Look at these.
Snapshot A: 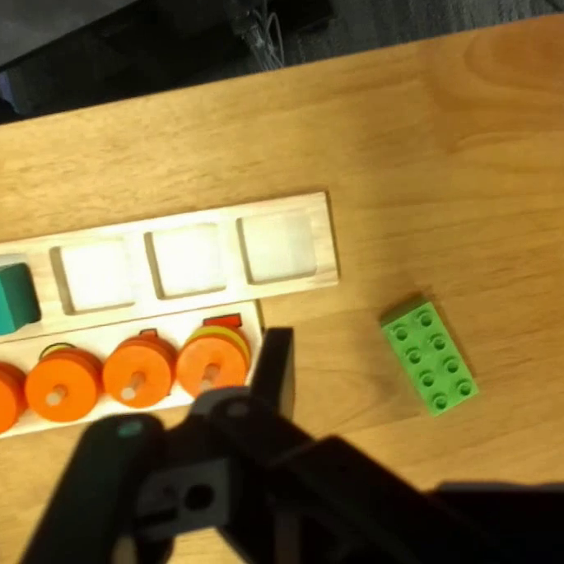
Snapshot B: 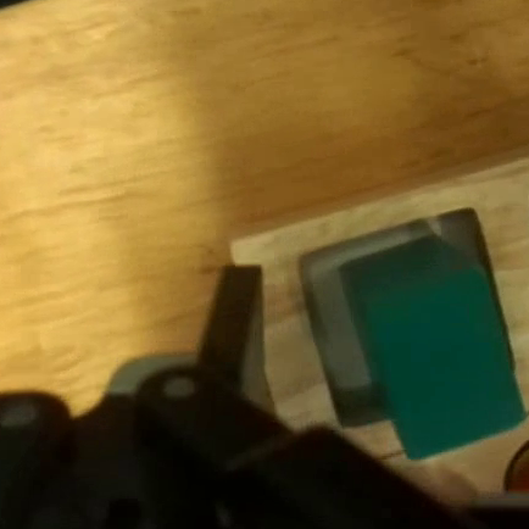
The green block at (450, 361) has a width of twenty-five millimetres.
